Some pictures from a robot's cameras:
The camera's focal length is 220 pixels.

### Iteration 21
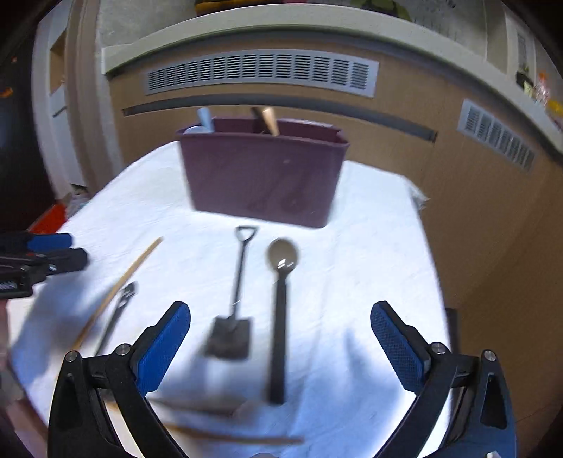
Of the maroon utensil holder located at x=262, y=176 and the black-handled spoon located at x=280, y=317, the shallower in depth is the black-handled spoon.

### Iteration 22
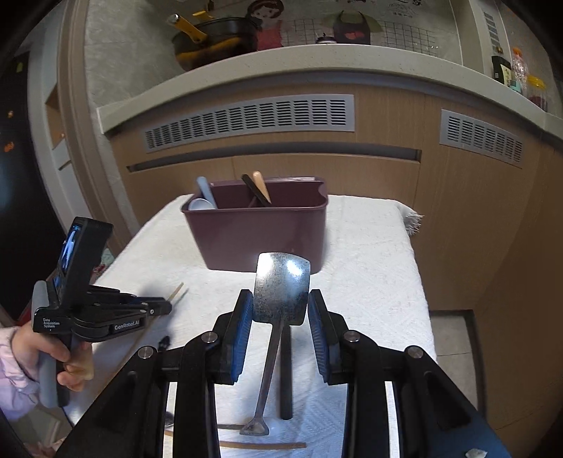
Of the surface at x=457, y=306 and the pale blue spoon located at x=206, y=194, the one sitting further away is the surface at x=457, y=306.
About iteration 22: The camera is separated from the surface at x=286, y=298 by 0.13m.
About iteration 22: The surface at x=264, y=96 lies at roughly 0.39m from the camera.

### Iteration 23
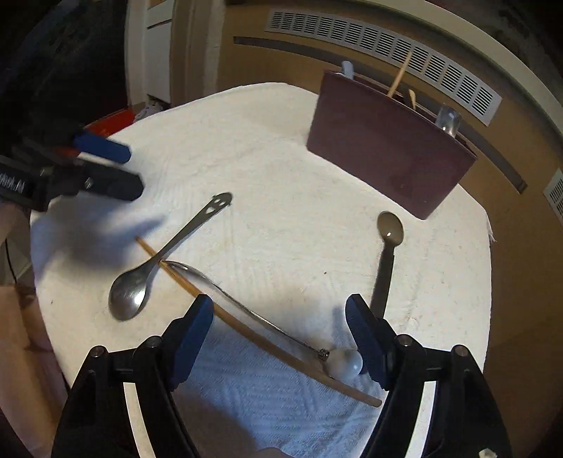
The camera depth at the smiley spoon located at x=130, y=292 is 0.11m.
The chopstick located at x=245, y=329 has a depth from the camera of 0.12m.
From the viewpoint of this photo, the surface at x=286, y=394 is 0.10m away.

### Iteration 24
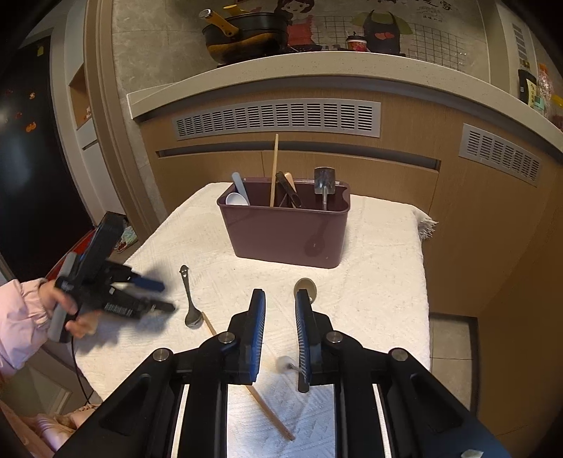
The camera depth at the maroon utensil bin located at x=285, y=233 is 0.30m.
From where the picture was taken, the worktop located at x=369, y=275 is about 0.31m away.
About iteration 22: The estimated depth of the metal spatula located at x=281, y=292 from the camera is 0.13m.
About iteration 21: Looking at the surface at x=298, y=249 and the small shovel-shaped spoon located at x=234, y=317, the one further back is the surface at x=298, y=249.
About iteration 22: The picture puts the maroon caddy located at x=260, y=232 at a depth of 0.26m.
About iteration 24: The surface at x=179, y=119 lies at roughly 0.55m from the camera.
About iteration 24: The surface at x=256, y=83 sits 0.41m from the camera.
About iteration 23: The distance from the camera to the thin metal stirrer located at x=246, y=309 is 0.13m.
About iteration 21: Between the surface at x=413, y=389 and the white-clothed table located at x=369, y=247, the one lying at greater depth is the white-clothed table located at x=369, y=247.
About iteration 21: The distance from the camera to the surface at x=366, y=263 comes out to 0.22m.
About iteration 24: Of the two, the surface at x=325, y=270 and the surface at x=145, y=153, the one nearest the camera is the surface at x=325, y=270.
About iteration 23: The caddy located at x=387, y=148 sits 0.19m from the camera.
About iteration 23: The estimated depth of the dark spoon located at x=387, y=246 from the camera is 0.18m.
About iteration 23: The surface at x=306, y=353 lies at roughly 0.12m from the camera.
